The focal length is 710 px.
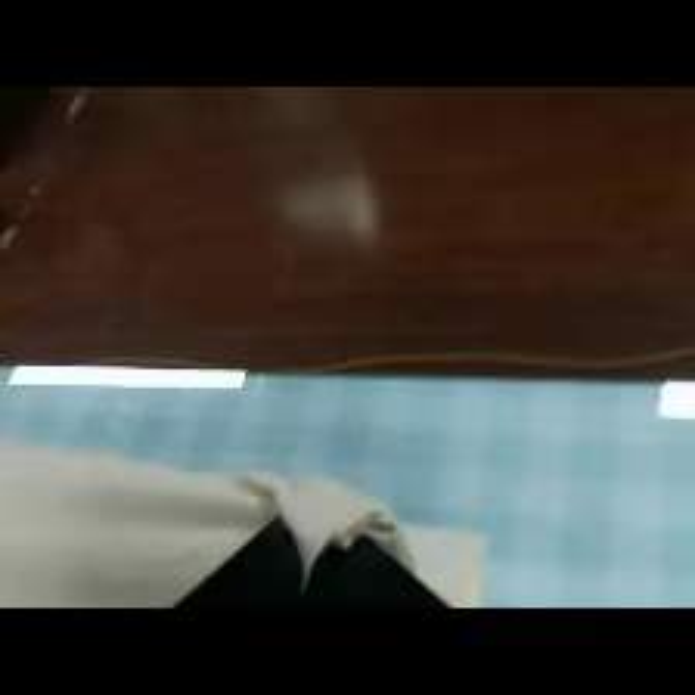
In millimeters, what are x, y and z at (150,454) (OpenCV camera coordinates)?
(-166, 74, 782)

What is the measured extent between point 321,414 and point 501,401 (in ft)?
0.599

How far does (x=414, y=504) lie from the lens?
670mm

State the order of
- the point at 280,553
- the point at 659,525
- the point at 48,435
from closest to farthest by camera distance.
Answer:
1. the point at 280,553
2. the point at 659,525
3. the point at 48,435

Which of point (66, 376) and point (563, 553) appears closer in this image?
point (563, 553)

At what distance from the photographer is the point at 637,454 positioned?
2.079 feet

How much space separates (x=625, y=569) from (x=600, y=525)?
40 mm

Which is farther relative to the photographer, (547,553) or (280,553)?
(547,553)

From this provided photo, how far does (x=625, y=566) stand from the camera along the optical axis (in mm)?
593

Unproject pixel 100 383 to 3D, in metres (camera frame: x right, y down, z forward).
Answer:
(-0.243, -0.005, 0.862)

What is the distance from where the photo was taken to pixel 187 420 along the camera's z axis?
79.3 centimetres

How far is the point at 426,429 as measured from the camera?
0.703 metres

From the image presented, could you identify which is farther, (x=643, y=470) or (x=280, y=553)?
(x=643, y=470)

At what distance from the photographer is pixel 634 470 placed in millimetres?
628

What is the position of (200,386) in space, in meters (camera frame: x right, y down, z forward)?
(-0.116, -0.001, 0.812)

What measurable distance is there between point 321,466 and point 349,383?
10.0cm

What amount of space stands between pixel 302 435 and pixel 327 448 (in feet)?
0.106

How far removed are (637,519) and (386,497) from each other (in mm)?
217

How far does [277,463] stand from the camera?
729 mm

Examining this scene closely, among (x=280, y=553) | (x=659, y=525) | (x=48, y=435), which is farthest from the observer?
(x=48, y=435)

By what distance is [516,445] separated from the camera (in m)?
0.669

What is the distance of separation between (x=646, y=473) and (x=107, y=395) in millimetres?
584

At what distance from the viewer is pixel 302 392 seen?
769mm
